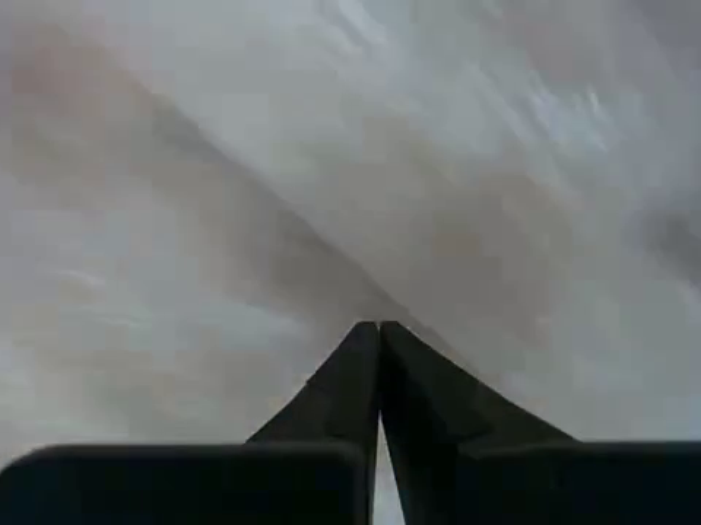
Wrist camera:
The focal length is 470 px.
**I need to know which of the point at (406, 451) and the point at (97, 115) is farther from the camera.**
the point at (97, 115)

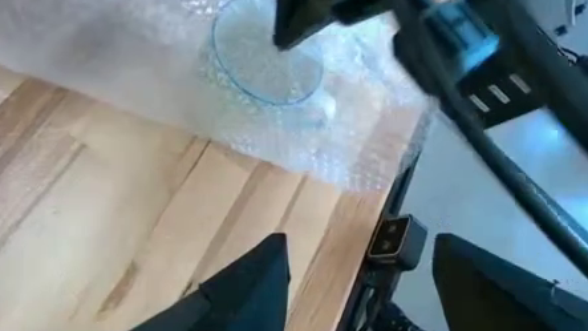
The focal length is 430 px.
**I need to know which of the point at (120, 202) and the point at (459, 27) is farther from the camera.**
the point at (120, 202)

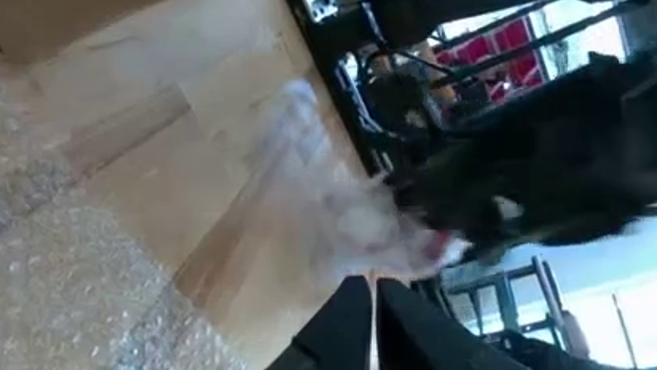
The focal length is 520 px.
**I need to know which of the point at (420, 222) and the point at (62, 252) is farther from the camera.**
the point at (420, 222)

